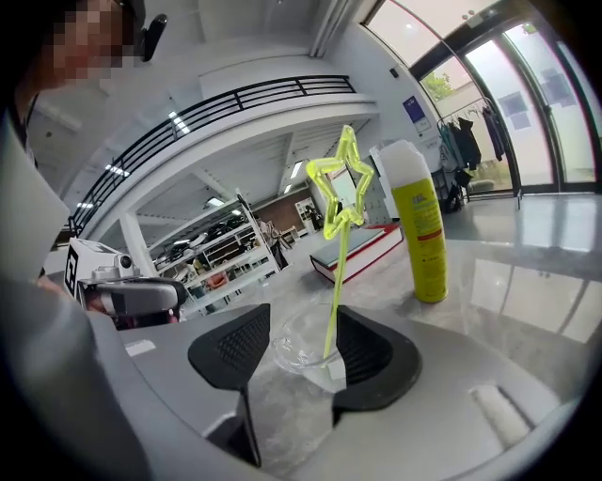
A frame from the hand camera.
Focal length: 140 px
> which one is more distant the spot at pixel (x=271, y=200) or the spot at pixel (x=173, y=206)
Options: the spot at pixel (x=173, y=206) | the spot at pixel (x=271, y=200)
the spot at pixel (x=271, y=200)
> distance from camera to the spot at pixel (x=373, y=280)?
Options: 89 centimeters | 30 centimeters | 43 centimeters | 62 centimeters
30 centimeters
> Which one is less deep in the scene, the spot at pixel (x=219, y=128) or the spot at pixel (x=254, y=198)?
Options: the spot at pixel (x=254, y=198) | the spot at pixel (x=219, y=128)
the spot at pixel (x=219, y=128)
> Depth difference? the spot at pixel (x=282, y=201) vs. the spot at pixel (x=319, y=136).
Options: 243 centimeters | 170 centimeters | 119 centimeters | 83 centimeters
243 centimeters
